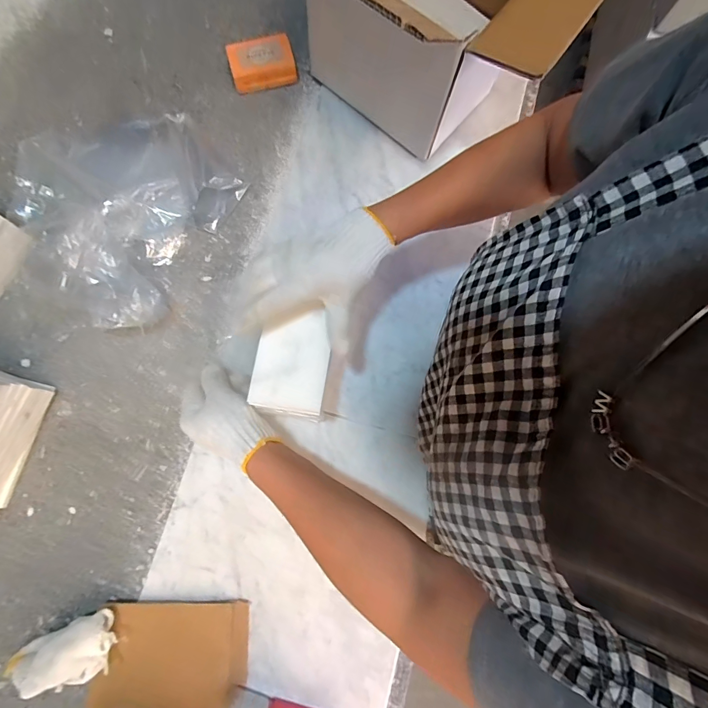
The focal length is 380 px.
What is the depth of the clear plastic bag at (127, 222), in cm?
49.3
